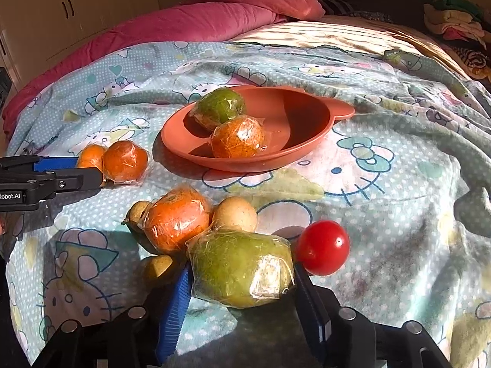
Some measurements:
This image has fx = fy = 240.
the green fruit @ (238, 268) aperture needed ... 45 millimetres
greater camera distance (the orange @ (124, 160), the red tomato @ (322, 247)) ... The orange
